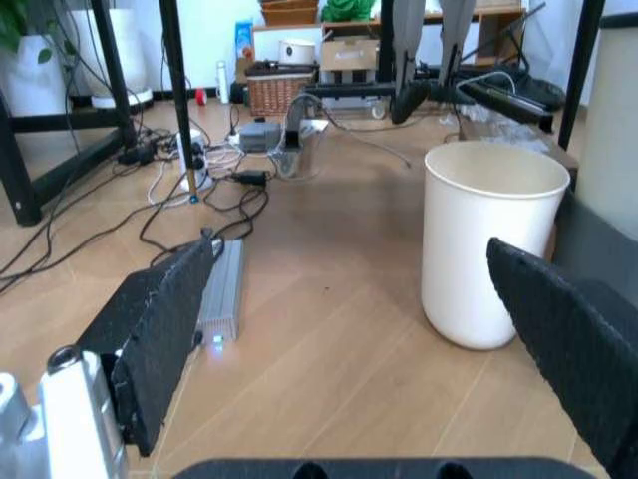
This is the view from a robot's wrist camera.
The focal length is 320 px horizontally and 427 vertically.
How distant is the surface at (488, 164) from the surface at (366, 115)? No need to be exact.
142 centimetres.
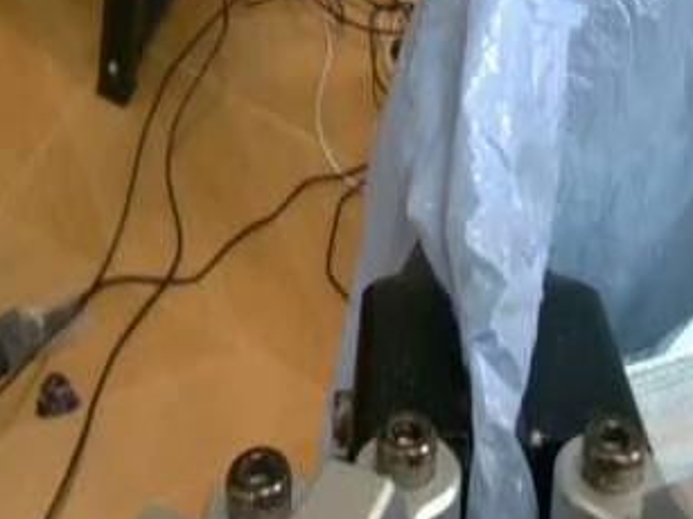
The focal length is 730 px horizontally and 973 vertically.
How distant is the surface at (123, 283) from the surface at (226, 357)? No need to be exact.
18 centimetres.
